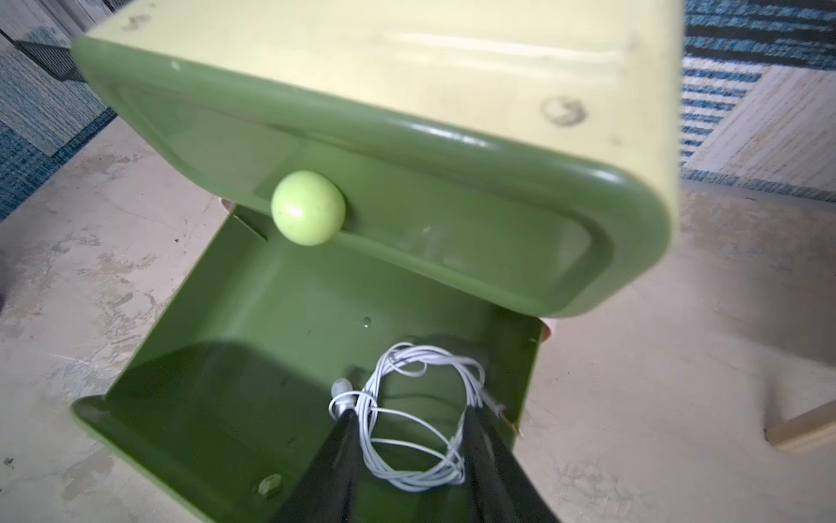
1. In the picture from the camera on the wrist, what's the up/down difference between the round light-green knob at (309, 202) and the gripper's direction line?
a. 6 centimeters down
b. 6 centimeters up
b
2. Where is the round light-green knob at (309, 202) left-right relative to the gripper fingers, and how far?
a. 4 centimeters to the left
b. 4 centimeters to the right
a
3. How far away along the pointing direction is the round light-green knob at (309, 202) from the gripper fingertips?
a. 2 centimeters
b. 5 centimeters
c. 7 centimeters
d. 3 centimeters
d
